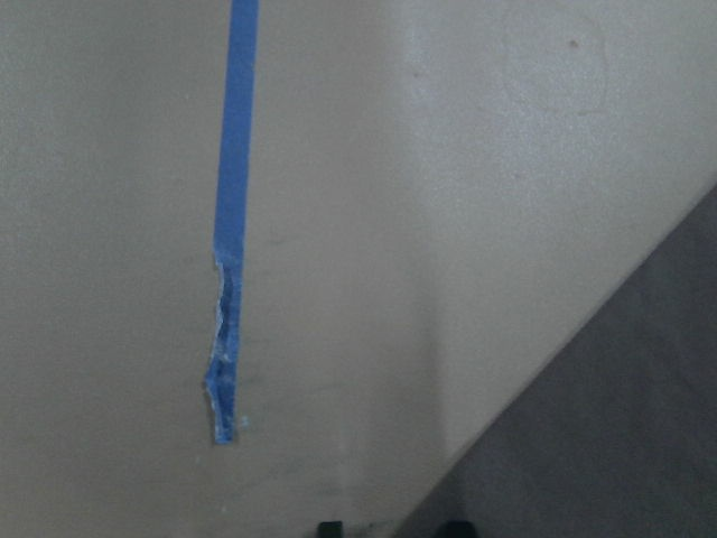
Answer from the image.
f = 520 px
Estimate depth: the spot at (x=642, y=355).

17.0 cm.

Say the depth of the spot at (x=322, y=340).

16.6 cm.

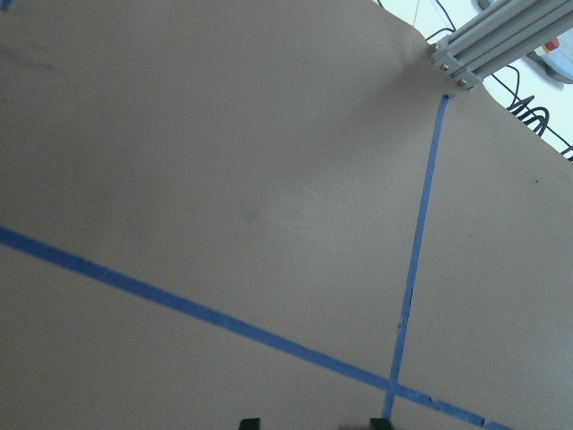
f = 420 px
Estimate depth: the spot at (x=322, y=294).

35.5 cm.

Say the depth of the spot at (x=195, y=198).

31.9 cm.

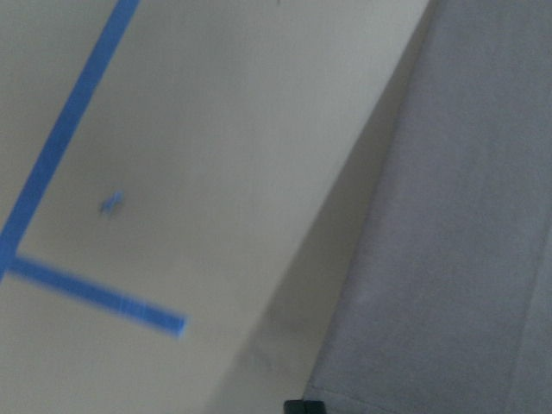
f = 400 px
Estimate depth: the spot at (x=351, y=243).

21.7 cm.

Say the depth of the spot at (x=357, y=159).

21.9 cm.

